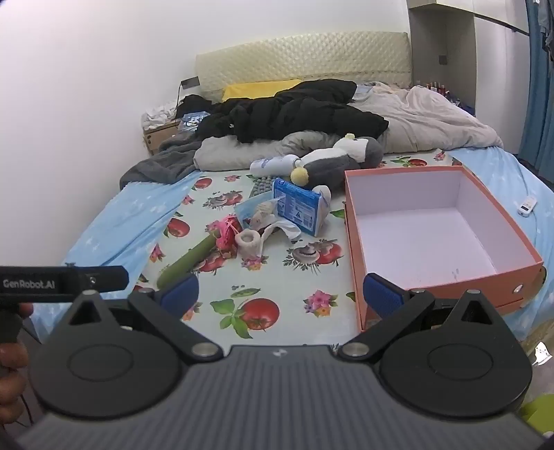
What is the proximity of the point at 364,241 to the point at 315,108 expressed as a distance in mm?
532

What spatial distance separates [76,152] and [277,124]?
1.26 meters

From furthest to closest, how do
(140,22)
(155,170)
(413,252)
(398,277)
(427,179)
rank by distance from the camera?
(140,22) > (155,170) > (427,179) > (413,252) > (398,277)

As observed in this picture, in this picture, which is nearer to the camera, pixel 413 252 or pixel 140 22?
pixel 413 252

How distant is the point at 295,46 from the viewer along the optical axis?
1765mm

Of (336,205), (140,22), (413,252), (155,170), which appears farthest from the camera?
(140,22)

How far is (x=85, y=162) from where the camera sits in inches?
49.08

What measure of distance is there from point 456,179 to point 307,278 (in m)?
0.43

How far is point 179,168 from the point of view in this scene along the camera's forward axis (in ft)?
3.19

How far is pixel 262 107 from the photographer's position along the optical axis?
93.4cm

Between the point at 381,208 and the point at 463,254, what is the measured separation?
23.0 centimetres

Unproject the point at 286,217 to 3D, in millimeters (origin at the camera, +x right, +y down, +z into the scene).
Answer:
(11, 8, 615)

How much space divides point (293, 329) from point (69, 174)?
1.53 meters

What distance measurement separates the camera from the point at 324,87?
1.06 metres

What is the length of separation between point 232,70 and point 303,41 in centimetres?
63.6

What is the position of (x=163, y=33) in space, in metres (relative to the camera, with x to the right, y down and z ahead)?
(-1.087, -1.661, 1.743)

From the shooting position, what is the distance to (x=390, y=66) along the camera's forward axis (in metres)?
1.76

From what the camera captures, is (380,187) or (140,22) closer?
(380,187)

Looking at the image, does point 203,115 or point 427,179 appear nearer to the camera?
point 427,179

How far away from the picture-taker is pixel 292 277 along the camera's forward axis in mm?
484

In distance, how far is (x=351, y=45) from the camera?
170.9 cm

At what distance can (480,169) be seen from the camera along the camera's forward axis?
68.6 cm

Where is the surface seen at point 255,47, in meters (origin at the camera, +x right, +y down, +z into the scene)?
(-0.219, -1.361, 1.778)
